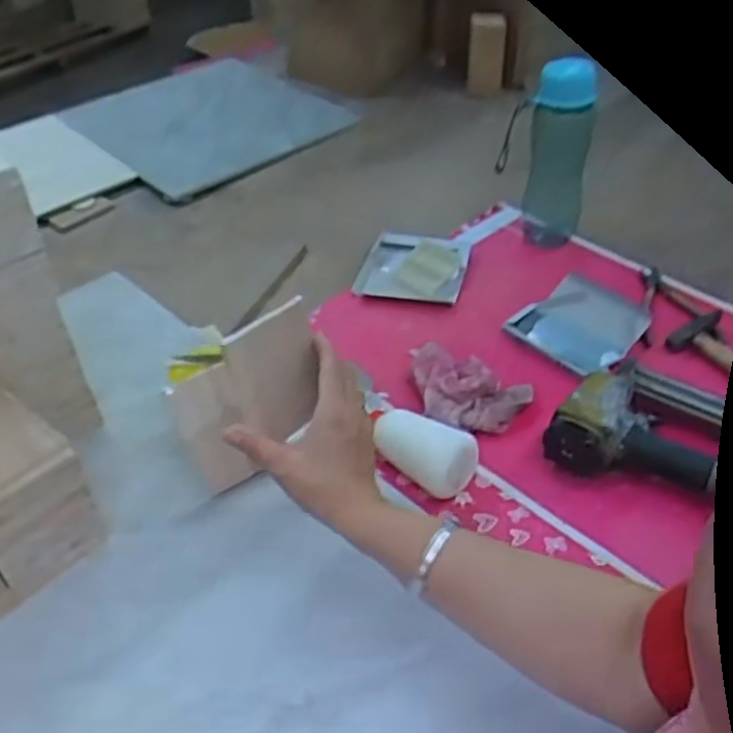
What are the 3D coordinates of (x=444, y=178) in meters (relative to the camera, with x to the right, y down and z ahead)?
(0.137, -0.330, 1.304)

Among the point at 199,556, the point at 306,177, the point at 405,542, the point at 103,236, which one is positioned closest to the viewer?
the point at 405,542

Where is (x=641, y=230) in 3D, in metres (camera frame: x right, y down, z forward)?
(0.399, -0.197, 1.079)

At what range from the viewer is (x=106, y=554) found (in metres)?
0.656

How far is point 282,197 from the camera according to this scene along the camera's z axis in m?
1.176

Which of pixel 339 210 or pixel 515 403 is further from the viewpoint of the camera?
pixel 339 210

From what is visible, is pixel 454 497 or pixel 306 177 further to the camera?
pixel 306 177

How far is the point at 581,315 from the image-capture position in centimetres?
89.3

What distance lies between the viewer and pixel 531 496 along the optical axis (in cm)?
71.1

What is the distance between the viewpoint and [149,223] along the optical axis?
1.131 meters

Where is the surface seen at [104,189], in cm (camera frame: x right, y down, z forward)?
(-43.3, -29.2, 122.9)

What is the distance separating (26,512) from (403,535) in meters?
0.299

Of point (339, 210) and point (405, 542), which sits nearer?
point (405, 542)

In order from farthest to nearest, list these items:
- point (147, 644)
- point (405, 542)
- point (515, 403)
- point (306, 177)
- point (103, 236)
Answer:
point (306, 177) > point (103, 236) > point (515, 403) > point (147, 644) > point (405, 542)

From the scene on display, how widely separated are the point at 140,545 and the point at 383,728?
0.878 ft

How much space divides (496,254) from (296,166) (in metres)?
0.423

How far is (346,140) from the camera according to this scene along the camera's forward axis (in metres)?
1.284

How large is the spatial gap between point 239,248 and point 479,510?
0.543 m

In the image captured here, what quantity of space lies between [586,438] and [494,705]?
0.844ft

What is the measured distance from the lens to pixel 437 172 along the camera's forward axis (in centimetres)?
129.4

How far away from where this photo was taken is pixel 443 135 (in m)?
1.309

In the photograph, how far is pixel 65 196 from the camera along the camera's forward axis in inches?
49.21

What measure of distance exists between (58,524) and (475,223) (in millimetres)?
714
